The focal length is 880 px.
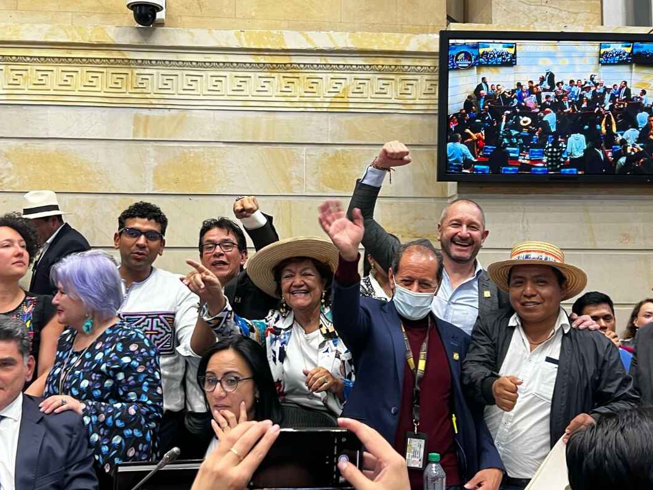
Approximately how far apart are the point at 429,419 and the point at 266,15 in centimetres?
517

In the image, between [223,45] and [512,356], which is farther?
[223,45]

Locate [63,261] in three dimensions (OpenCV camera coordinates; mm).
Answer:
(-1234, 79, 4095)

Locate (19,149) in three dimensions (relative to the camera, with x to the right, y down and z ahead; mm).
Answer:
(-2637, -818, 7488)

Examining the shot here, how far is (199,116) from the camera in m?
7.68

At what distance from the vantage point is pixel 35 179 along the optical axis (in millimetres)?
7478

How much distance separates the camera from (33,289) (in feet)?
18.9

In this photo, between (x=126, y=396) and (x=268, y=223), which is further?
(x=268, y=223)

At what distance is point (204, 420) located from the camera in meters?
4.19

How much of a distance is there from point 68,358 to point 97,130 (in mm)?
4007

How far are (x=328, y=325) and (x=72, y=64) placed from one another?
14.9 feet

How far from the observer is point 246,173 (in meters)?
7.67

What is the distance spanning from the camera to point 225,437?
70.0 inches

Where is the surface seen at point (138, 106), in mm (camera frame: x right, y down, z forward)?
(-1648, -1207, 7631)

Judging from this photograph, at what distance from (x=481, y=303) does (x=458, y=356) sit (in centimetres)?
67

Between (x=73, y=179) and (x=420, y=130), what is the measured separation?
3079 millimetres

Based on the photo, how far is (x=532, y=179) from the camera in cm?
755

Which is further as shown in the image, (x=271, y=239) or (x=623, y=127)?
(x=623, y=127)

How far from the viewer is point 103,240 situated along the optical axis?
7.53 m

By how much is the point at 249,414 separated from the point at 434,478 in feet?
2.64

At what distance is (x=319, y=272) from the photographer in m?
4.25

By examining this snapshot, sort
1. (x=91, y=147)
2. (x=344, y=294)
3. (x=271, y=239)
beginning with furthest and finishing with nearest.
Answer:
(x=91, y=147)
(x=271, y=239)
(x=344, y=294)

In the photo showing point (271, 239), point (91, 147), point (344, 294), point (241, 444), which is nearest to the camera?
point (241, 444)
